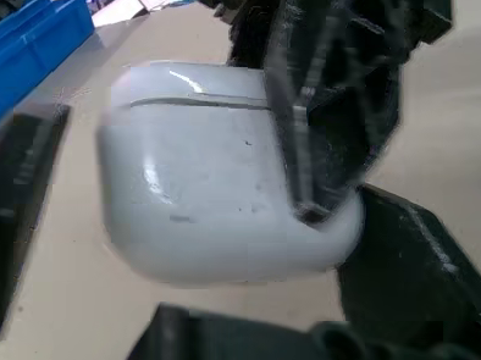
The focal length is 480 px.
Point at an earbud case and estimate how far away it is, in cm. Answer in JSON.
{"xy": [206, 170], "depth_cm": 8.0}
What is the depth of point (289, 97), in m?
0.081
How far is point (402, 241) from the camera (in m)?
0.082
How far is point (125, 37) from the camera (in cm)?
60.9
